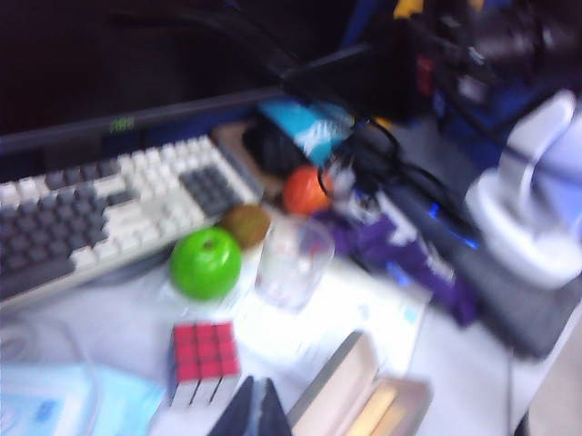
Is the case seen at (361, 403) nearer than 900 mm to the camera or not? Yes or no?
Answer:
Yes.
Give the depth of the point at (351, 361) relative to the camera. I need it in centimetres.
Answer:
43.5 cm.
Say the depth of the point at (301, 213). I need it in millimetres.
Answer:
592 mm.
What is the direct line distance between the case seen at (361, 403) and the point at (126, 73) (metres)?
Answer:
0.386 m.
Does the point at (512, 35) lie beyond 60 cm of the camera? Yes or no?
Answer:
No.
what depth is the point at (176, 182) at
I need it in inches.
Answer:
21.3 in.
